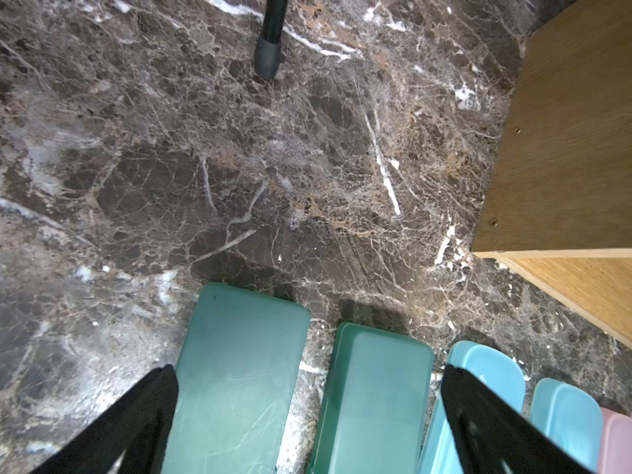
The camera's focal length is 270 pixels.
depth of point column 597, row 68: 8.4in
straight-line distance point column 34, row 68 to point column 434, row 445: 14.2in
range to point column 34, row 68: 6.1in
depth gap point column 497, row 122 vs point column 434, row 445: 2.7in
